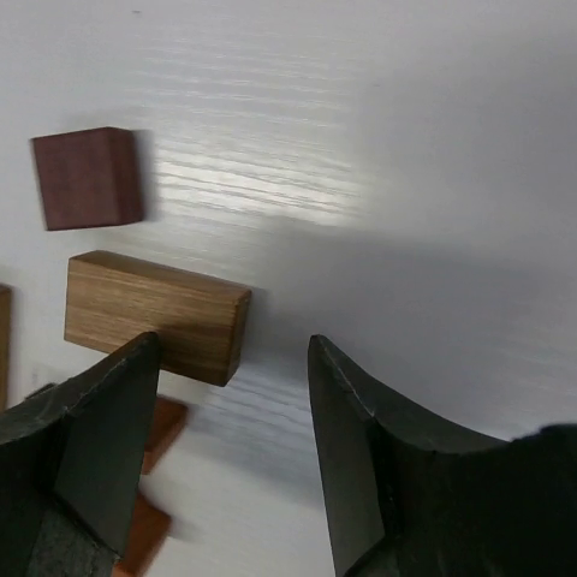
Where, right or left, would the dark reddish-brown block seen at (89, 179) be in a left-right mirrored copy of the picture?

right

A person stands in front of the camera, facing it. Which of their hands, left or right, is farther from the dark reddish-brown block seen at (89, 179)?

left

